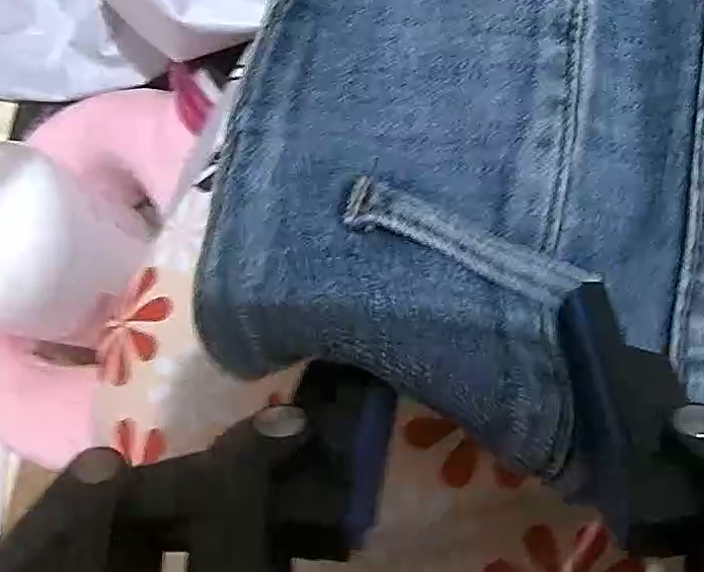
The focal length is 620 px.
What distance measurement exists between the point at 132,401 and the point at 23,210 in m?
0.075

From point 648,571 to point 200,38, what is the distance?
0.782 ft

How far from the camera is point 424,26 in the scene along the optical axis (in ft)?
0.387

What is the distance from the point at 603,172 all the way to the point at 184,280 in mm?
124

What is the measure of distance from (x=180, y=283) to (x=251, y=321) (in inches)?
3.11

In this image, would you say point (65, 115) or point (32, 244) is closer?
point (32, 244)

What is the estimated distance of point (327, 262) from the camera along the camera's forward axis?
110 millimetres

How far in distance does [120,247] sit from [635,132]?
0.197 metres

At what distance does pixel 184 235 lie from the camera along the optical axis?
190 millimetres

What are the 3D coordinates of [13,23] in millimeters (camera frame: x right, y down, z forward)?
(-229, -150, 337)

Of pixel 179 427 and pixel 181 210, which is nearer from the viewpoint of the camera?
pixel 179 427

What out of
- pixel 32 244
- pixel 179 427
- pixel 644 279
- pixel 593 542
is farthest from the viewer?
pixel 32 244

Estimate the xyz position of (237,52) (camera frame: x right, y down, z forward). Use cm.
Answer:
(-5.1, -9.6, 24.8)

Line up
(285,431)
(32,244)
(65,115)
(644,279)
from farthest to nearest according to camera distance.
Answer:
(65,115) > (32,244) > (644,279) > (285,431)

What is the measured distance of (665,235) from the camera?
10.4cm

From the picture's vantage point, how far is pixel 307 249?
0.111m

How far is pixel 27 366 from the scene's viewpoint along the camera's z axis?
28.2 cm

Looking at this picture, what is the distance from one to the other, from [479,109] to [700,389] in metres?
0.067

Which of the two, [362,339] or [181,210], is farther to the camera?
[181,210]

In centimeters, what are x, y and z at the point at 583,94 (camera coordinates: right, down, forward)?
(4.5, -3.7, 11.0)

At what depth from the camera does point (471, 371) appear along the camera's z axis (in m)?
0.101

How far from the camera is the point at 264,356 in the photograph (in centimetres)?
11.3

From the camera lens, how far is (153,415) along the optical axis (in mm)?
169
